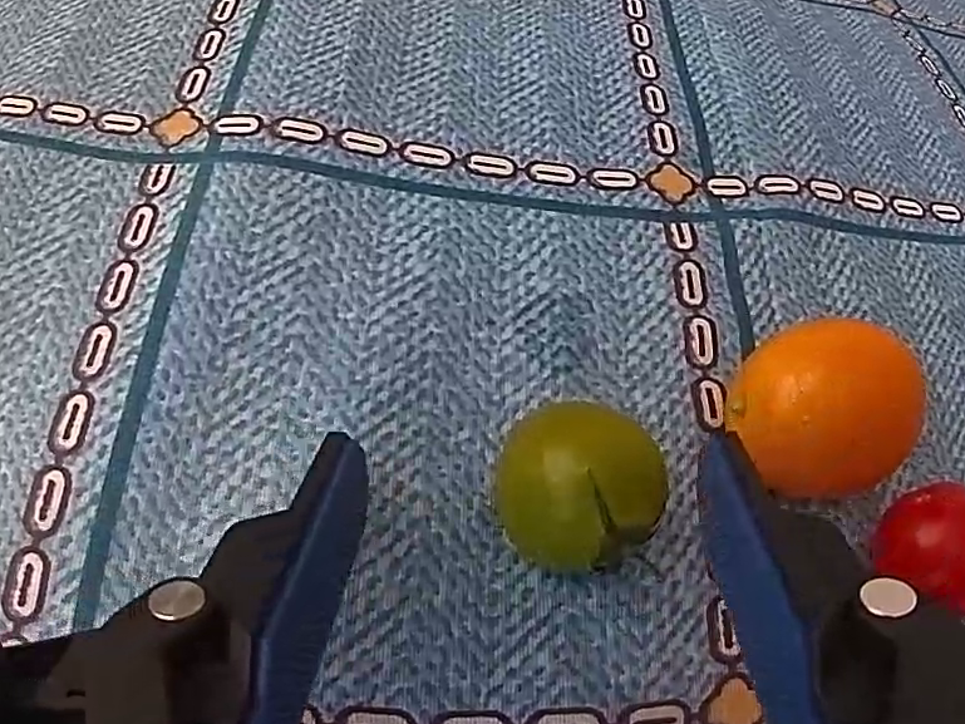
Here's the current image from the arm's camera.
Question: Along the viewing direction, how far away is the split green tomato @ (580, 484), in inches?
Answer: Roughly 4.7 in.

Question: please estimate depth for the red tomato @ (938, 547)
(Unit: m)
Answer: The depth is 0.126 m.

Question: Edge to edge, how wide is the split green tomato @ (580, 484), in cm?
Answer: Maybe 2.9 cm.

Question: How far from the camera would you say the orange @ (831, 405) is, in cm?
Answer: The camera is 13.3 cm from the orange @ (831, 405).

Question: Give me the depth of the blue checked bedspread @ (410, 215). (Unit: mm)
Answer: Somewhere near 179 mm.

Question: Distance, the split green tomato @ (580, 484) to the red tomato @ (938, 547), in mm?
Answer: ~73 mm

